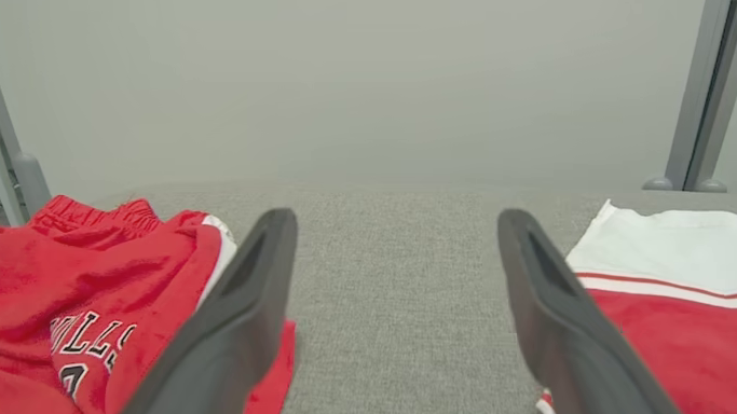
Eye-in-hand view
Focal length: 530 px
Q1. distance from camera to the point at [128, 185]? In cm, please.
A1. The camera is 85.9 cm from the point at [128, 185].

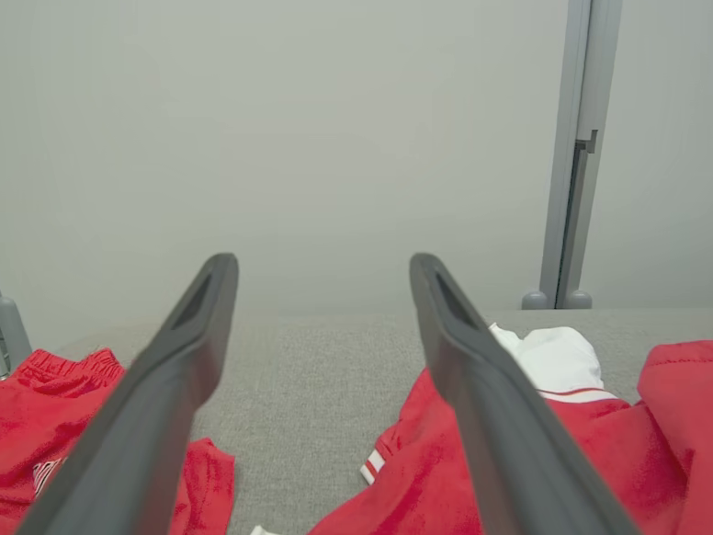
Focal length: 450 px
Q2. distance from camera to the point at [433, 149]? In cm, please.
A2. The camera is 67.7 cm from the point at [433, 149].

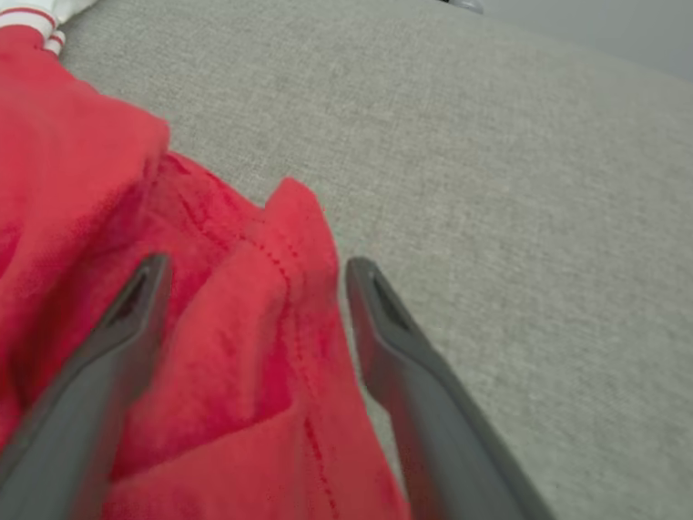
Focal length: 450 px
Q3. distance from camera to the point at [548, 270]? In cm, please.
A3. The camera is 14.7 cm from the point at [548, 270].

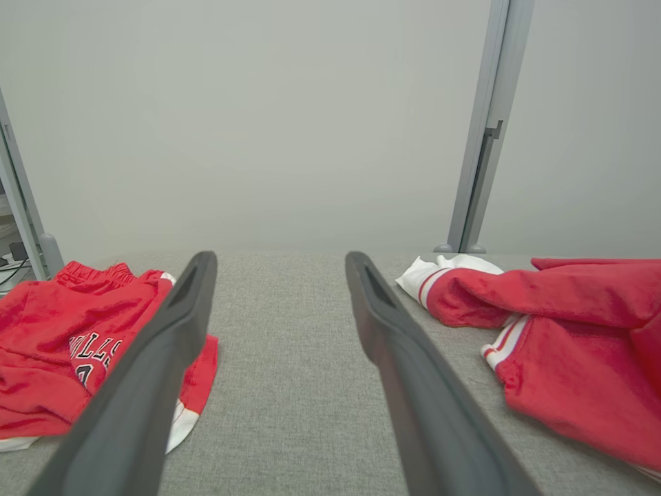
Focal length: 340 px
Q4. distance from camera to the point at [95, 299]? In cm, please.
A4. The camera is 29.9 cm from the point at [95, 299].

